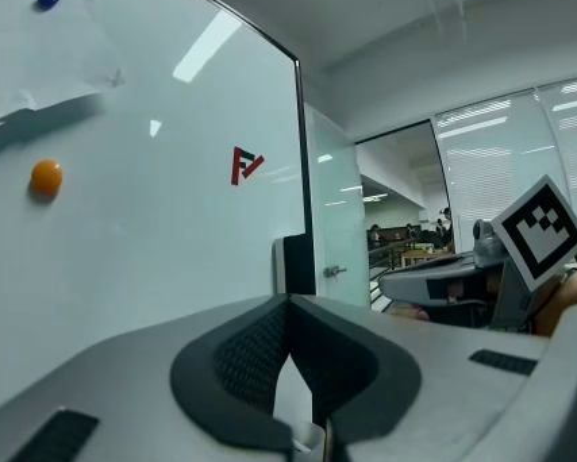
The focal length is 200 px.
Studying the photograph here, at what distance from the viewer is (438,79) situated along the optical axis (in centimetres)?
146.9

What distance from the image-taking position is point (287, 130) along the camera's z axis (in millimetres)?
354

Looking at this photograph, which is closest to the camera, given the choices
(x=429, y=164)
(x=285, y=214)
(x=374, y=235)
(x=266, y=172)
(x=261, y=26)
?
(x=266, y=172)

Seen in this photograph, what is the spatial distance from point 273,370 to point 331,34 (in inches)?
111.22

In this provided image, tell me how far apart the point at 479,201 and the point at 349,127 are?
5.455 feet

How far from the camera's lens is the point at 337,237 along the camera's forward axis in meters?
1.83

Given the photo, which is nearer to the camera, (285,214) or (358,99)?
(285,214)

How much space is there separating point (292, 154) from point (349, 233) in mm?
1769

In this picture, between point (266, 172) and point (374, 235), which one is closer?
point (266, 172)

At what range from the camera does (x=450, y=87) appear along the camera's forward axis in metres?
1.41

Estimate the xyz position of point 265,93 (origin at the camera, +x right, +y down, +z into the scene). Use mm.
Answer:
(-43, -246, 314)

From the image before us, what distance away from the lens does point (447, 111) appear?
1521 mm

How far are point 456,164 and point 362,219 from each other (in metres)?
1.15

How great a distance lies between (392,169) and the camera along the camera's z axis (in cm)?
241.3

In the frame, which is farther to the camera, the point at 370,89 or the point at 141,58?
the point at 370,89

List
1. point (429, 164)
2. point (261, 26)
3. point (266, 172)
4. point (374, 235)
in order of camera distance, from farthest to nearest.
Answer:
point (374, 235), point (429, 164), point (261, 26), point (266, 172)

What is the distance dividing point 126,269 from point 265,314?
0.17m

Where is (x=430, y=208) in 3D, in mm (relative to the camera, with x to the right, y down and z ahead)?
(1762, -226, 2228)

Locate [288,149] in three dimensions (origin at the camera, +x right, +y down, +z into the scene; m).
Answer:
(0.000, -0.151, 0.355)

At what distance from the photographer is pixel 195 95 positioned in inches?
8.55

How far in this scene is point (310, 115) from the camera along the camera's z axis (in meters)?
1.68

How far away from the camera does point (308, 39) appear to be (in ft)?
5.68

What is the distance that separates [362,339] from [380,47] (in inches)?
120.38
